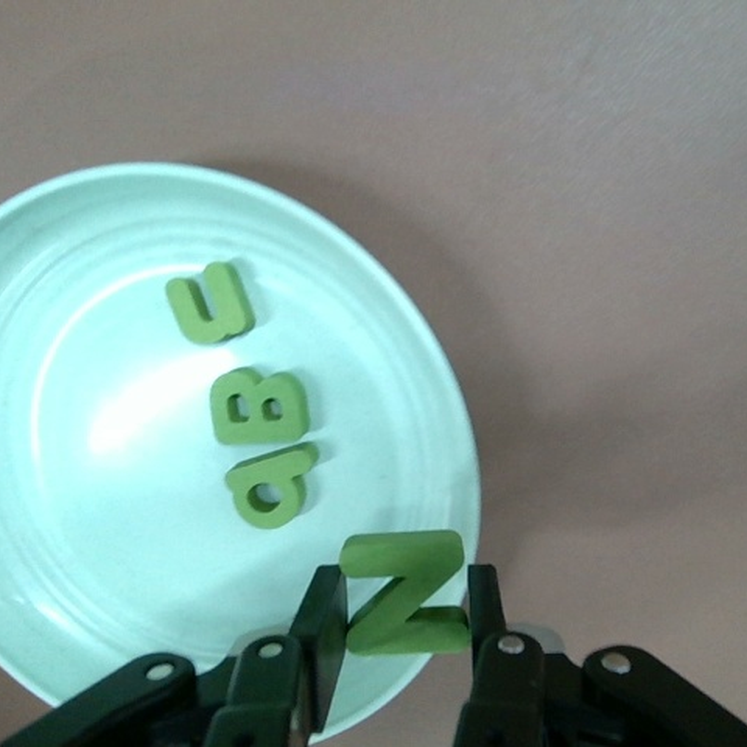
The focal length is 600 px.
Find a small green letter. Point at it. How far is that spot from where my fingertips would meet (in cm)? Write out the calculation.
Where the fingertips would meet: at (405, 595), depth ~ 16.4 cm
Small green letter: at (232, 318), depth ~ 19.3 cm
Forward = object depth - fingertip depth = 19.3 - 16.4 = 2.9 cm
Right of the fingertips ~ -5.8 cm
Down from the fingertips ~ -7.8 cm
Distance = sqrt(forward**2 + right**2 + down**2) = sqrt(2.9**2 + (-5.8)**2 + (-7.8)**2) = 10.1 cm
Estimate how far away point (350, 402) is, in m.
0.202
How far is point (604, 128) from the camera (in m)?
0.180
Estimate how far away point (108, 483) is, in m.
0.220
